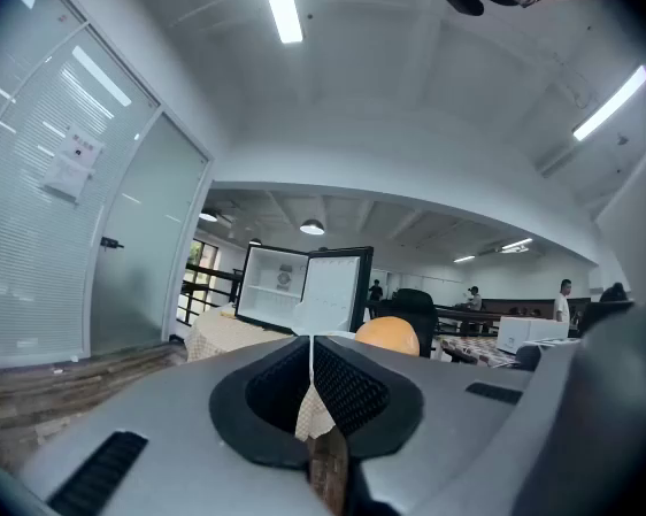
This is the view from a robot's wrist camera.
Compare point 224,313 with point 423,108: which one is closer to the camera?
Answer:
point 224,313
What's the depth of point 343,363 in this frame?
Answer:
0.08 metres
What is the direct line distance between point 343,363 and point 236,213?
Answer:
5.26 metres
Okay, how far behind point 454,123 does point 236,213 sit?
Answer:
2.72 metres
